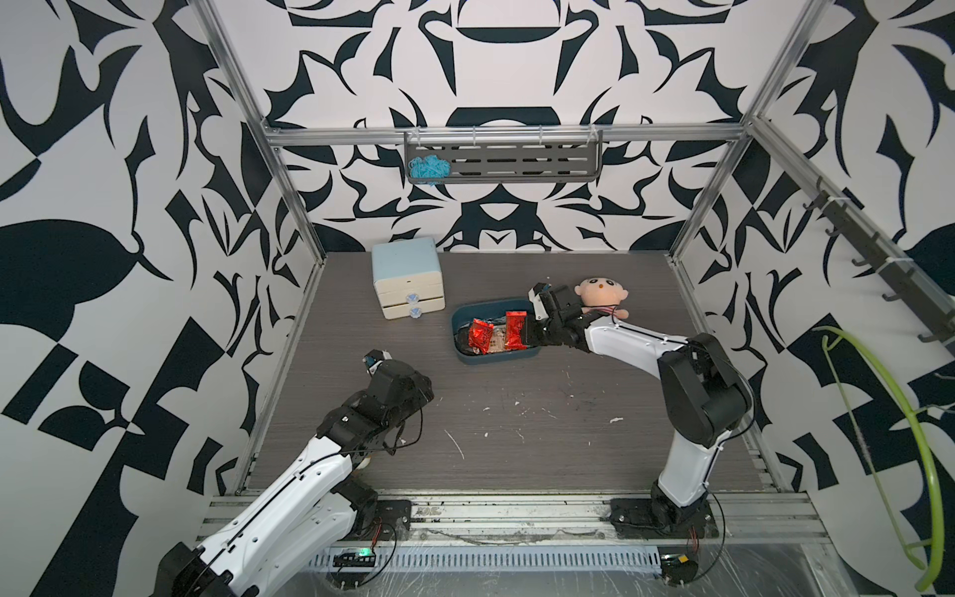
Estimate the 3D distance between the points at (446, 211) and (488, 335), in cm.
41.9
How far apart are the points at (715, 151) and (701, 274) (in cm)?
35.4
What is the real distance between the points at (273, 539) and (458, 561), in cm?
39.8
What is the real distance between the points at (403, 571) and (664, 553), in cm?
50.2
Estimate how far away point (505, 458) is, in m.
0.83
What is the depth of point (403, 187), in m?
1.08
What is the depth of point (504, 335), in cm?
97.4
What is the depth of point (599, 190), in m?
1.09
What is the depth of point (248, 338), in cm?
90.9
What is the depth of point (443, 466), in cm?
82.5
